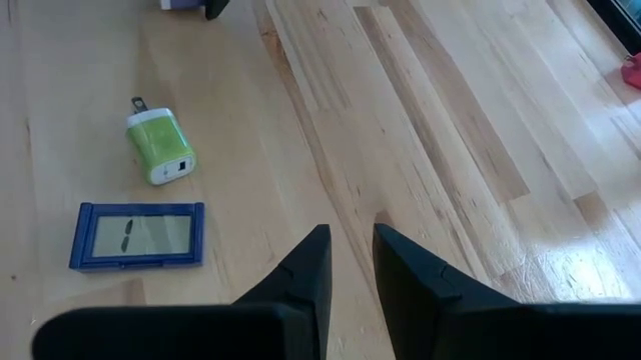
Turning the camera which way, left or right, would fail to move the green charger at x=160, y=147 toward the centre of the frame?
right
If a waterline drawn on the image rose steadily from its bottom edge, which of the blue slab at x=137, y=237 or the green charger at x=160, y=147 would it reach last?
the green charger
Which side of the blue slab at x=137, y=237 would you tap to send it away from the middle of the picture, right or left?
right
